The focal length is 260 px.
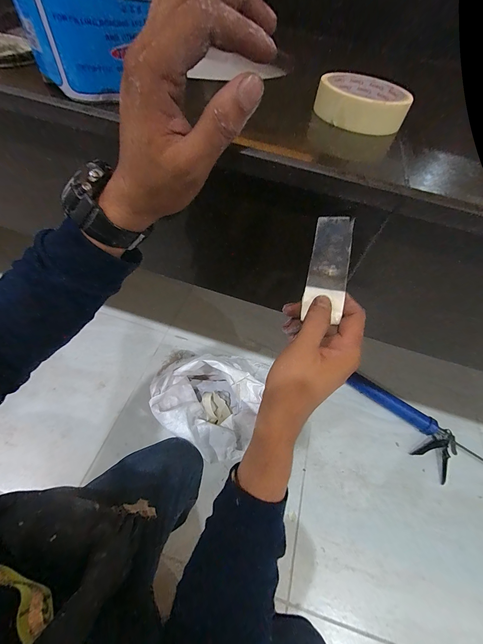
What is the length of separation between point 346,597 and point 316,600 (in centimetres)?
7.5

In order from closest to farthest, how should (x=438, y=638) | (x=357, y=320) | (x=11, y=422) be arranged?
(x=357, y=320), (x=438, y=638), (x=11, y=422)

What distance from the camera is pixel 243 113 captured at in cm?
15.4

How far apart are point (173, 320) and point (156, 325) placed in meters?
0.069

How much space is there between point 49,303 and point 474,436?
1261mm

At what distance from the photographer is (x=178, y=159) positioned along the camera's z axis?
6.60 inches

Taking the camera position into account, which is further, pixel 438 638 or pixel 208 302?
pixel 208 302

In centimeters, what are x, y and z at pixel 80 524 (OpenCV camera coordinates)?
(-19.2, 24.2, 31.2)

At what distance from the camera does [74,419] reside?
80.9 centimetres

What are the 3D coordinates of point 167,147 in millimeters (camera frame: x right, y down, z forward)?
(-47, -111, 166)

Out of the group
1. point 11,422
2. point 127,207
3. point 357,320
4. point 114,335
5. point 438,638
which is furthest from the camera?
point 114,335

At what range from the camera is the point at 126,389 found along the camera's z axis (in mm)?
879

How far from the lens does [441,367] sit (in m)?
0.985

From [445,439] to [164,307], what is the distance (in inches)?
43.61

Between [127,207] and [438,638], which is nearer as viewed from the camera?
[127,207]

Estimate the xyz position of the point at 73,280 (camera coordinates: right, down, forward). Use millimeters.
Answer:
(-169, -41, 263)

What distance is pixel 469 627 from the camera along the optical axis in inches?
24.53

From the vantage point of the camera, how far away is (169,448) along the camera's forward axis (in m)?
0.583

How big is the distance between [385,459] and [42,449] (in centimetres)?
104.1

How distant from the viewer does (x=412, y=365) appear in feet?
3.320

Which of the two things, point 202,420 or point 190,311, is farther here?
point 190,311

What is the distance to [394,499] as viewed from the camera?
2.558 ft

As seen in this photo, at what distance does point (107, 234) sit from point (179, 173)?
3.59 inches
